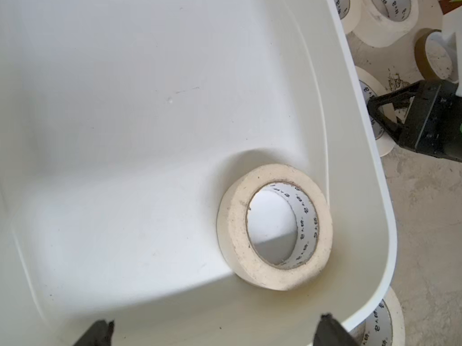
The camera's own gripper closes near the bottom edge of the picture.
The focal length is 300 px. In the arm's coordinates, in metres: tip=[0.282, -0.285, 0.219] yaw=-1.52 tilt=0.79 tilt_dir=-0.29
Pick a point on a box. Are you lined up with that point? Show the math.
Box: at (118, 89)
Going straight down, the gripper lands at: (149, 284)
Offset right in the picture: about -0.043 m
Offset up in the picture: about 0.178 m
Picture right, in the arm's axes = (cos(yaw), sin(yaw)) = (cos(-1.52), sin(-1.52)) = (0.051, -0.999)
Picture up, in the arm's axes = (-sin(yaw), cos(yaw)) = (0.999, 0.051)
Move = offset right * picture right + offset up * picture up = -0.043 * (0.051, -0.999) + 0.178 * (0.999, 0.051) = (0.176, 0.052) m
New position = tip + move = (0.282, -0.285) + (0.176, 0.052) = (0.458, -0.233) m
Length of the move = sqrt(0.176^2 + 0.052^2) = 0.184 m
Lined up (within 0.02 m)? 0.184 >= 0.02, so no
